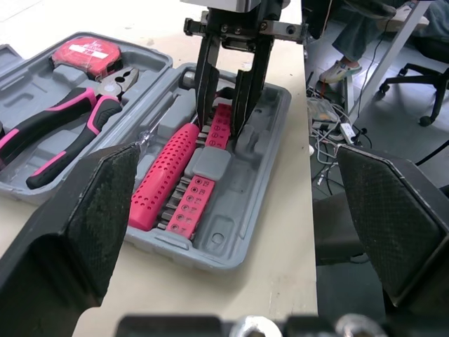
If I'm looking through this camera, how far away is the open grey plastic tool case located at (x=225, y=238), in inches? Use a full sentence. From the lens, the open grey plastic tool case located at (x=225, y=238) is about 7.1 inches away.
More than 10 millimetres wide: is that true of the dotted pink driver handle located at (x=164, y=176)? yes
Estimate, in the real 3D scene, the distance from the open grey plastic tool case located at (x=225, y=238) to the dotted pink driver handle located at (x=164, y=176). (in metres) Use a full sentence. The straight-line distance between the open grey plastic tool case located at (x=225, y=238) and the dotted pink driver handle located at (x=164, y=176) is 0.058 metres.
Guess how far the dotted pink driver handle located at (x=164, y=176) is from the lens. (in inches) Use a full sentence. The z-distance from the camera to the dotted pink driver handle located at (x=164, y=176) is 7.4 inches.
